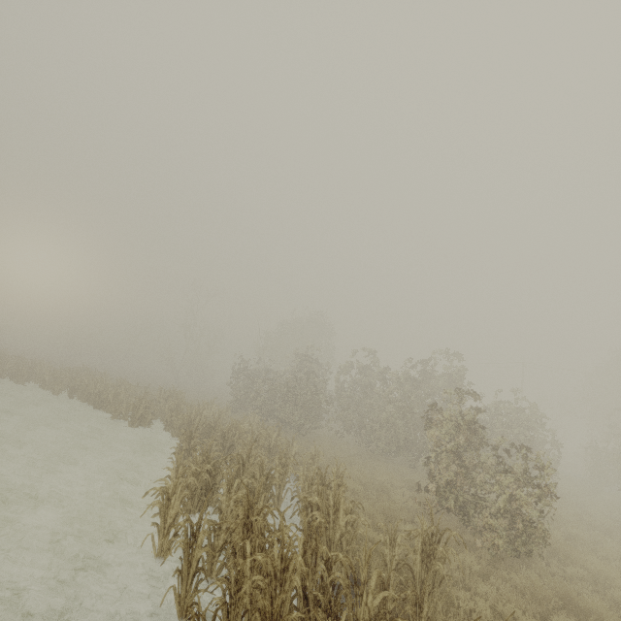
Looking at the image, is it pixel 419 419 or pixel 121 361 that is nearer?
pixel 419 419

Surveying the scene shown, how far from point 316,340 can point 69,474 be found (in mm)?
33952

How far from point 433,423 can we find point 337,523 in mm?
5896

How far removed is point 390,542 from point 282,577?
2.92 m

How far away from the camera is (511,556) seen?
763 cm

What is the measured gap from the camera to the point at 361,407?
21547mm

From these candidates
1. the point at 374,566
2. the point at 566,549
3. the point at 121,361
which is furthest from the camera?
the point at 121,361

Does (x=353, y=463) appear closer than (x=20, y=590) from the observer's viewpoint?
No

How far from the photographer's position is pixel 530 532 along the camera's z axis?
304 inches

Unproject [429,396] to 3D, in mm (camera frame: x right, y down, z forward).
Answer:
(7004, 5060, 18297)

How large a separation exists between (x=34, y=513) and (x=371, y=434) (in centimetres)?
1608

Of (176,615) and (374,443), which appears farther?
(374,443)

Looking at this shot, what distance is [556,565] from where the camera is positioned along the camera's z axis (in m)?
8.81

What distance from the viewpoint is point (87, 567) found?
6.17 metres

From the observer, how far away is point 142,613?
17.0 feet

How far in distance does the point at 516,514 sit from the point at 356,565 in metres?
4.33

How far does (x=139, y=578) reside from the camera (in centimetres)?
600

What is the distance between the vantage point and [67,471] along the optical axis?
35.0ft

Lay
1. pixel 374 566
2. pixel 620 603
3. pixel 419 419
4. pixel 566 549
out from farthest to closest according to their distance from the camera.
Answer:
pixel 419 419
pixel 566 549
pixel 620 603
pixel 374 566

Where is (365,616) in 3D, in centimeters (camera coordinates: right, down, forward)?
(74, 416, 422)

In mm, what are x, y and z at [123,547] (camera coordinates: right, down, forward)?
(-4180, 5310, 6949)
